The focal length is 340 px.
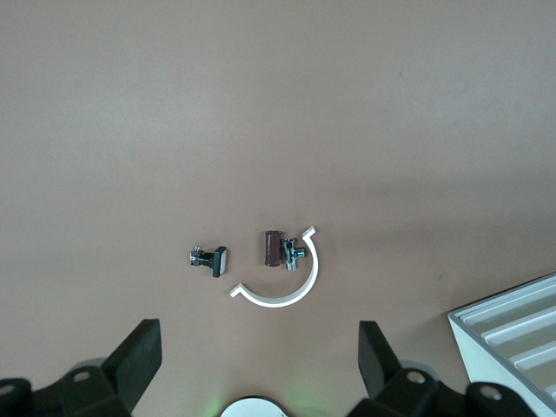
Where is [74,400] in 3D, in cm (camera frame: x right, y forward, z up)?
(-5.7, 9.3, -5.2)

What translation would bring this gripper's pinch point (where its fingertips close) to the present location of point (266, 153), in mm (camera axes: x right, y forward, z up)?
(-15, 431, 166)

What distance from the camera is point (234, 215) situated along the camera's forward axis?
0.616 metres

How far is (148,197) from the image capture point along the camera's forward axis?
0.607 metres

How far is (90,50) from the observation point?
557 mm

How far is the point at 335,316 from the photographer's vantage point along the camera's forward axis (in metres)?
0.661

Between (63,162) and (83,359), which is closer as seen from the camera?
(63,162)

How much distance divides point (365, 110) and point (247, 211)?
0.274 meters

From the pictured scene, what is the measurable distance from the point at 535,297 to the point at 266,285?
0.516 metres

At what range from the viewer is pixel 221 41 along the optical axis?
21.98 inches

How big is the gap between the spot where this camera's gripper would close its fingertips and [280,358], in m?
0.562

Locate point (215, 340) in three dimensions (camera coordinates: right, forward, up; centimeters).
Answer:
(-13.0, 66.5, -25.5)

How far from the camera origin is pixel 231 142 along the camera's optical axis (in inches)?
23.25

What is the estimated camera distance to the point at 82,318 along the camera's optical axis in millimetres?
650

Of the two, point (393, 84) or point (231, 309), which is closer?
point (393, 84)

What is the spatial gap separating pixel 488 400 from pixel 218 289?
0.586 metres

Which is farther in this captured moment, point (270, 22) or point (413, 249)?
point (413, 249)

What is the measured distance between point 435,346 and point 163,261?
56.6 centimetres

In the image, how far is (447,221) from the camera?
62.8cm

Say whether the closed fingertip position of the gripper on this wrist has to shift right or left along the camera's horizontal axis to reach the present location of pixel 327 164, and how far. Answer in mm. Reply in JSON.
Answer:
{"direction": "right", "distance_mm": 93}

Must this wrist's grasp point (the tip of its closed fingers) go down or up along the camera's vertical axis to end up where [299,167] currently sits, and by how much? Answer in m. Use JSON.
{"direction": "up", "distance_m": 0.142}

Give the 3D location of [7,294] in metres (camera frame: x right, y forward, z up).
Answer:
(-0.521, 0.637, -0.158)

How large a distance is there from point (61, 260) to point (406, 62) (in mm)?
717

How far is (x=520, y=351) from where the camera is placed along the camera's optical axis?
0.532 metres

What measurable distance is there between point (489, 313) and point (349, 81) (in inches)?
20.04
